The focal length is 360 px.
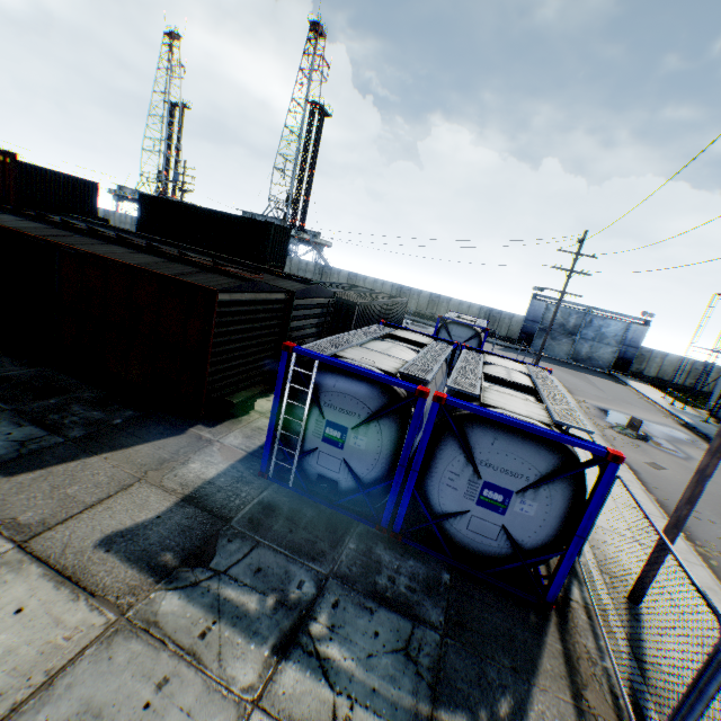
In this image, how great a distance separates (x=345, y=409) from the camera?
689 cm

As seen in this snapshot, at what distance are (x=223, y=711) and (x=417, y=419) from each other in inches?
176

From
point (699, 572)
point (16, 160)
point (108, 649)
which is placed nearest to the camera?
point (108, 649)

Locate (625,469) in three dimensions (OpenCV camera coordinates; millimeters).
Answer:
(9705, 3977, 13188)

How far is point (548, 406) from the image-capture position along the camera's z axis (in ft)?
24.2

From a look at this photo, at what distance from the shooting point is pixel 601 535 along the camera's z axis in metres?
8.72

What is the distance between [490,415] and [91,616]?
611cm

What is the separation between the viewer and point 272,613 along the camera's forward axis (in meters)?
5.01

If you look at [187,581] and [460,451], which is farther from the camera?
[460,451]

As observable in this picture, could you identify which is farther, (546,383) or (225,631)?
(546,383)

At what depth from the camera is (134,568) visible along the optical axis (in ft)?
16.9

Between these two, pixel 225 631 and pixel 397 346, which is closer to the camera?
pixel 225 631

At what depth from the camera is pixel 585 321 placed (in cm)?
3900

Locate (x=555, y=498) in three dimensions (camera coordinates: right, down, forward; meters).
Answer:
(3.24, 2.29, 5.97)

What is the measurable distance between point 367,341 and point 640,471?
12242 mm

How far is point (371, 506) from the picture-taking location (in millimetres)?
7062

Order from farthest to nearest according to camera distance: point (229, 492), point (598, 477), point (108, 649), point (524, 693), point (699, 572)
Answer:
point (699, 572)
point (229, 492)
point (598, 477)
point (524, 693)
point (108, 649)

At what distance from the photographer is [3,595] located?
4434mm

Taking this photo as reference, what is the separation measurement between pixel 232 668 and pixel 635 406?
30.0 metres

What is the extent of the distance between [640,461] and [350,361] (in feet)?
48.3

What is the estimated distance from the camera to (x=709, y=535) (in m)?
10.4

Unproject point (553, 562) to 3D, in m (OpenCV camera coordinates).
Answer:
(3.96, 4.14, 7.38)

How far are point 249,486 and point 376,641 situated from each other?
3744 mm
